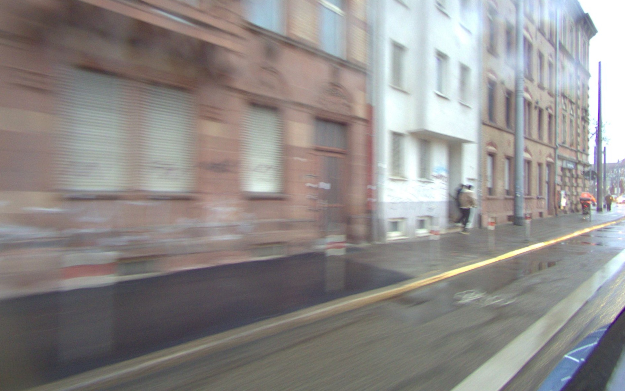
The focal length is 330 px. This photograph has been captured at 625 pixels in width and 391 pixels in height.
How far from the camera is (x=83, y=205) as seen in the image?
5.18 meters

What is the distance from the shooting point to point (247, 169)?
737cm

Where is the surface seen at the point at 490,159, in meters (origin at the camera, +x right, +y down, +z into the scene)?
(8.44, -1.66, 15.92)

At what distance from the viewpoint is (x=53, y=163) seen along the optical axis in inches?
192

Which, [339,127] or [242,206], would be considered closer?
[242,206]

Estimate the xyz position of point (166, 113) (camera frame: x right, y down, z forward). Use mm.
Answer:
(-2736, -1487, 6194)

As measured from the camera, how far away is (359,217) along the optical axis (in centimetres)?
937

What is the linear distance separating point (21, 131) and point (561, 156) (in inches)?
1111

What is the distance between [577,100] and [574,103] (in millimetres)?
486

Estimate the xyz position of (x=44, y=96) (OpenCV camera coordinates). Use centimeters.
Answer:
(-391, -139, 478)

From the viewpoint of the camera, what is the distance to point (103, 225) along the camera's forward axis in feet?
17.5

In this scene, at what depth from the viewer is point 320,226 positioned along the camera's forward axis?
35.9 ft

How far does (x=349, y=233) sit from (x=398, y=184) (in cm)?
252

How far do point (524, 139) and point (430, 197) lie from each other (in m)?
7.31

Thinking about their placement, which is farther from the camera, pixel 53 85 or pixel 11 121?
pixel 53 85

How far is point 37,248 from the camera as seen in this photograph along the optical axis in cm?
470

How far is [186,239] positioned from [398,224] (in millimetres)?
7318

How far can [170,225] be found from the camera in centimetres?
604

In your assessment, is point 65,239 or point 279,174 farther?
point 279,174

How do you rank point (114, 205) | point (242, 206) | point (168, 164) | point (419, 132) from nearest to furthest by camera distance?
point (114, 205) < point (168, 164) < point (242, 206) < point (419, 132)

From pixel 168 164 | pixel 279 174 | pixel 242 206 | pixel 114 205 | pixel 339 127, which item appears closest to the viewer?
pixel 114 205

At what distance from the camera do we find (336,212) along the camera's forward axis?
9309mm

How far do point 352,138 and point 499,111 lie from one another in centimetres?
1060
